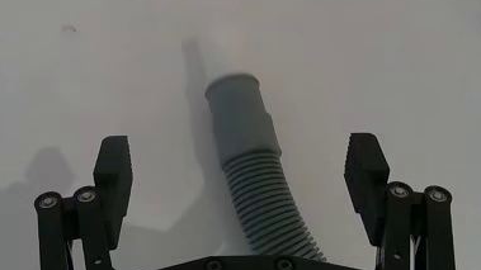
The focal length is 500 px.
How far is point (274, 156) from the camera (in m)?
0.197
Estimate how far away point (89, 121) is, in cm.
21.0
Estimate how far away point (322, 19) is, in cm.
24.4
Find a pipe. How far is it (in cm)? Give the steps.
Location: (263, 192)
Opposite edges: (227, 185), (281, 165)
Size in the image = √((281 − 227)² + (185 − 165)²) = 58 px
True size ≈ 2.2 cm
Depth = focal length × true size / size in the image = 500 × 2.2 / 58 = 19.0 cm
